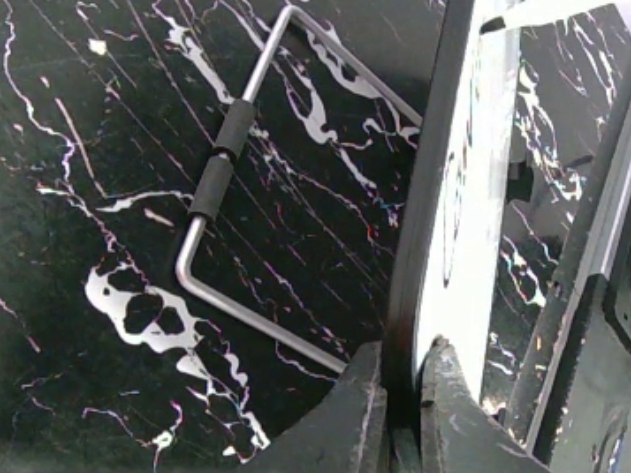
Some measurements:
Q1. Estimate the camera's range to the point at [403, 371].
A) 20.2 cm
B) 11.2 cm
A1. B

Q2. Between the point at [209, 299] and the point at [11, 427], how far is it?
A) 35.8 cm
B) 16.8 cm
C) 7.8 cm
D) 3.7 cm
A2. C

Q3. Which one is closer up, the point at [172, 306] or the point at [11, 427]?
A) the point at [11, 427]
B) the point at [172, 306]
A3. A

Q4. what is distance between the point at [165, 154] and the point at [387, 75]
A) 14.9 cm
B) 3.5 cm
C) 7.2 cm
A4. A

Q5. how far is it the point at [605, 230] to the point at [172, 306]
A) 91.5 cm
B) 56.4 cm
C) 34.8 cm
D) 148.4 cm
A5. C

Q6. What's the depth to the point at [209, 299]?
A) 13.2 cm
B) 26.0 cm
A6. B

Q7. What's the z-distance of the point at [387, 75] from the camera?
A) 54.1 cm
B) 36.8 cm
A7. B

Q8. Ranking the point at [165, 154] and the point at [605, 230] by distance from the camera, which comes out farther?
A) the point at [605, 230]
B) the point at [165, 154]
A8. A

